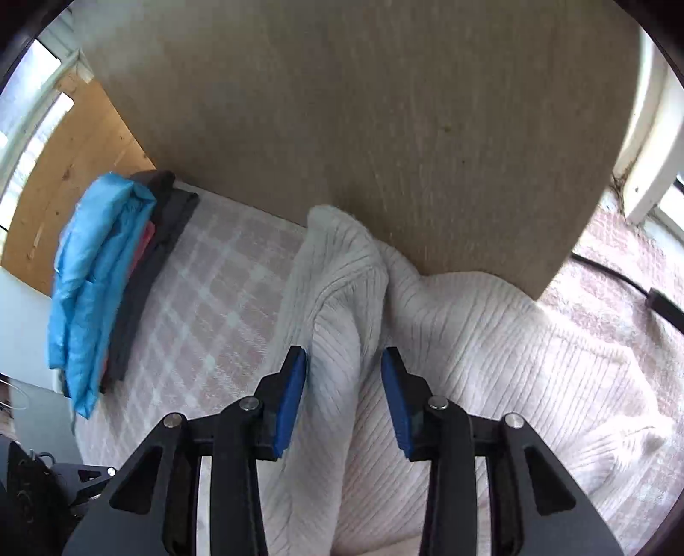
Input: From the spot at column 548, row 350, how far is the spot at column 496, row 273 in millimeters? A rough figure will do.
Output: 50 millimeters
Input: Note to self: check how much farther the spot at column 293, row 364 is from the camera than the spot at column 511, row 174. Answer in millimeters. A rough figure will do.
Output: 35 millimeters
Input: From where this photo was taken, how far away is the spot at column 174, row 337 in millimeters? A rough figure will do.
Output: 199 millimeters
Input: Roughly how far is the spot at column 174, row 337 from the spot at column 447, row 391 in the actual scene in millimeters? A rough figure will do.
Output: 219 millimeters
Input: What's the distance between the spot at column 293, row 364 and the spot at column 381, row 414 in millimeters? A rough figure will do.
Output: 53 millimeters
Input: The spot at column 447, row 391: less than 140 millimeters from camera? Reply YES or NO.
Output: YES
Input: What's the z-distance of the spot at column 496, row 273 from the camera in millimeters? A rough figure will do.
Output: 109 millimeters
